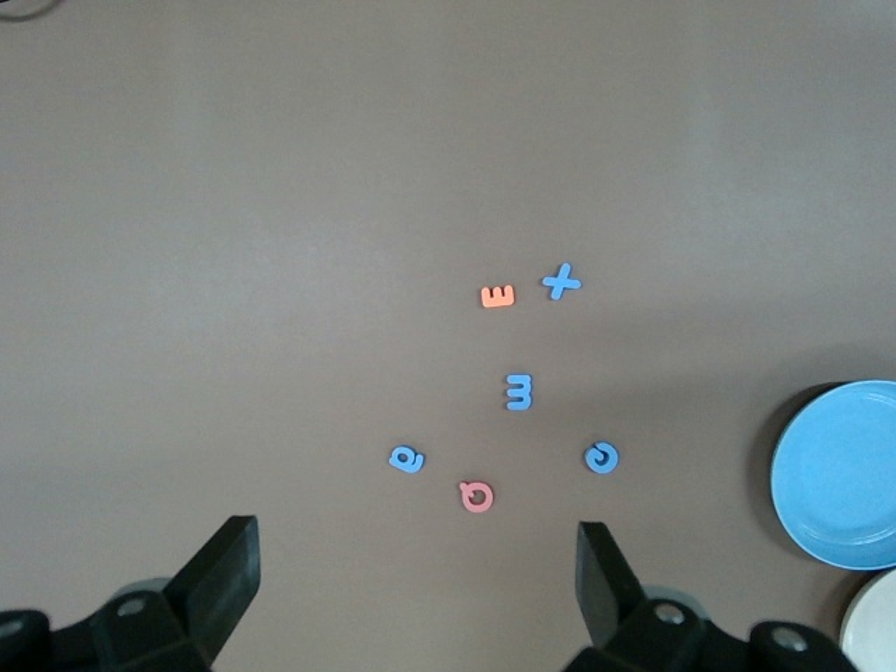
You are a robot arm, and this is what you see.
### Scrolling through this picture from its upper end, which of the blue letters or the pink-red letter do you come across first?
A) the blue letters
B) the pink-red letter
A

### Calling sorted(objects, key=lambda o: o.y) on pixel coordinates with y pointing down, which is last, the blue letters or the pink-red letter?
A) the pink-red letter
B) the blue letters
A

